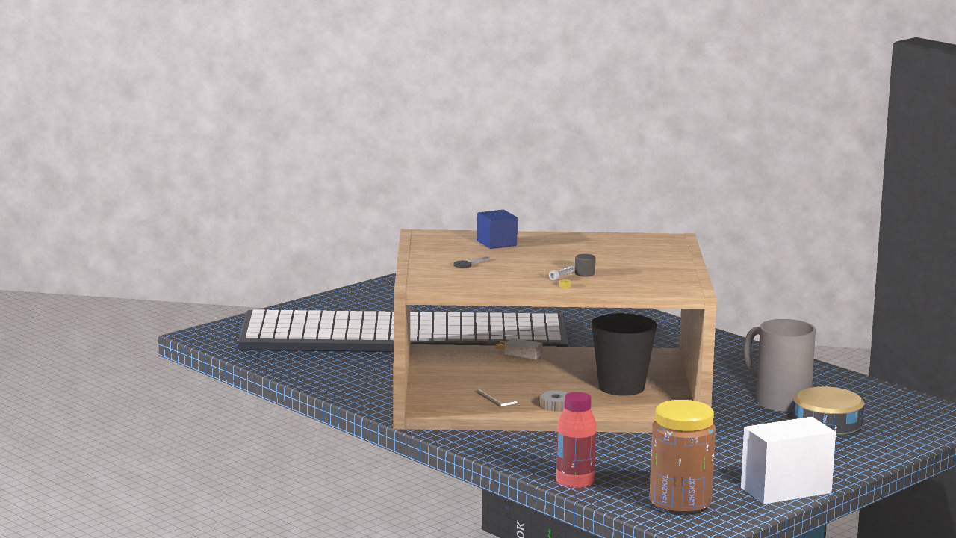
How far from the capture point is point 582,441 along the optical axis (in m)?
2.525

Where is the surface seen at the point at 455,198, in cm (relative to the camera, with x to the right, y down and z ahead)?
(-5.4, -17.3, 554.7)

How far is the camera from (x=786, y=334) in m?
2.822

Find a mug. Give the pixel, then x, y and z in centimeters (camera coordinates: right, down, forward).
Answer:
(781, 361), at (37.2, 11.3, 276.6)

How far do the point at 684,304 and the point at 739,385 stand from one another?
0.830 feet

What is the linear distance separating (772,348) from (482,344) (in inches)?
16.08

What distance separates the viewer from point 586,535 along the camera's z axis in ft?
13.775

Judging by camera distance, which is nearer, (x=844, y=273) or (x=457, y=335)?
(x=457, y=335)

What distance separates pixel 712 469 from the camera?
247.6 centimetres

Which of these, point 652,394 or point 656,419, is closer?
point 656,419

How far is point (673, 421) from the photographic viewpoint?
244.3 cm

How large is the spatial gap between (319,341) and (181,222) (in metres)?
2.780

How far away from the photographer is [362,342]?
2.965 metres

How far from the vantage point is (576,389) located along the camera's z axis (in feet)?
9.209

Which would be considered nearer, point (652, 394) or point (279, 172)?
point (652, 394)

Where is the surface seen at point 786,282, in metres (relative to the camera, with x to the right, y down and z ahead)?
(0.747, 0.034, 5.473)

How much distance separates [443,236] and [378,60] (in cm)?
264.1

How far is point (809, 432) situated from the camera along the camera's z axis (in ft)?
8.251

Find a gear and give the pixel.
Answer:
(553, 400)
